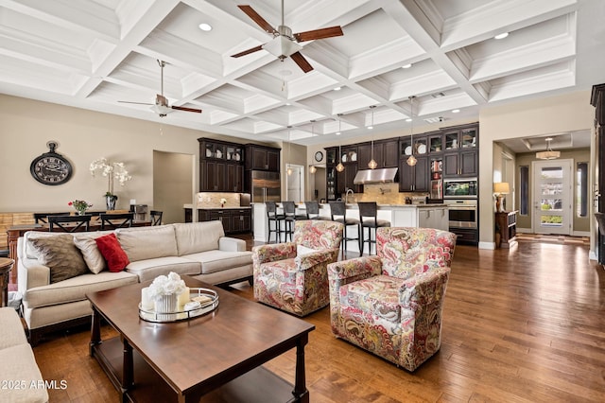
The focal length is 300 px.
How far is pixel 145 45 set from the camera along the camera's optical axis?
382 centimetres

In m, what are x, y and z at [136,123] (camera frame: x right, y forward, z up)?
(-3.95, 7.17, 1.85)

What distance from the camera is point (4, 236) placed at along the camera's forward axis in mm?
5312

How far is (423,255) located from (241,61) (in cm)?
367

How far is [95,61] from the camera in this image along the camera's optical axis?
4.46 m

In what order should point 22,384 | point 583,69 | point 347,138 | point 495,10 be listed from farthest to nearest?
1. point 347,138
2. point 583,69
3. point 495,10
4. point 22,384

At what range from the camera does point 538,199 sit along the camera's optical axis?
927 centimetres

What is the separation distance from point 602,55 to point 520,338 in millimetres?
4027

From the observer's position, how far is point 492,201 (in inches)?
257

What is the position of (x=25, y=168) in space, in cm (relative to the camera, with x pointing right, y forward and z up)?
(-527, 573, 62)

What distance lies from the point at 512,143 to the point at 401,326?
7886mm

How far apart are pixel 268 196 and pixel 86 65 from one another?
592 centimetres

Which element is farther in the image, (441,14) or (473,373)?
(441,14)

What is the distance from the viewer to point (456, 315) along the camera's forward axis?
9.48 feet

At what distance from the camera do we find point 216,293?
2145 millimetres

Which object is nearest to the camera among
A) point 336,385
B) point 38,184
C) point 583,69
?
point 336,385

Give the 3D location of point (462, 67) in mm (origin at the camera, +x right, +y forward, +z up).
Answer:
(2392, 4500, 1997)

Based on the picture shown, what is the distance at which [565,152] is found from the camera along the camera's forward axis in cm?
894

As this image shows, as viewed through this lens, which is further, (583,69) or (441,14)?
(583,69)

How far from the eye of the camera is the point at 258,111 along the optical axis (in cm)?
651

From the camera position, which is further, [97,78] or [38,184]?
[38,184]

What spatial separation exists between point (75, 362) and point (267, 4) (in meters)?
3.68

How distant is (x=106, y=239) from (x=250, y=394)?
7.56 feet
